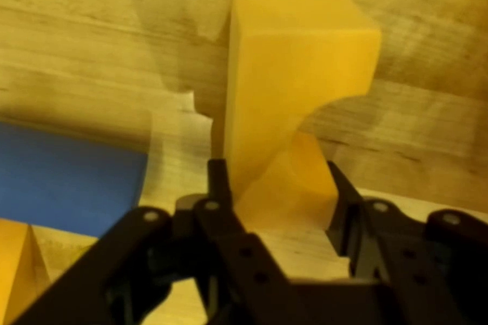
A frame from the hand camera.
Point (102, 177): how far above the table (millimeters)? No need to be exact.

Its height is 32 millimetres.

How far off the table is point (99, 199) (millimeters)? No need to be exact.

It's 37 millimetres up.

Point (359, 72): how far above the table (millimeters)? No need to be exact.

It's 34 millimetres up.

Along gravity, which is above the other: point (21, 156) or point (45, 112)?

It's point (21, 156).

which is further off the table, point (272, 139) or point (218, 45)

Point (272, 139) is higher.

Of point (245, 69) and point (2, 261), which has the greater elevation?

Point (245, 69) is higher.

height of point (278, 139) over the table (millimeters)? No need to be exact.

It's 36 millimetres up.

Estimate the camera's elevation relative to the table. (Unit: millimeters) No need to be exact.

It's 143 millimetres up.

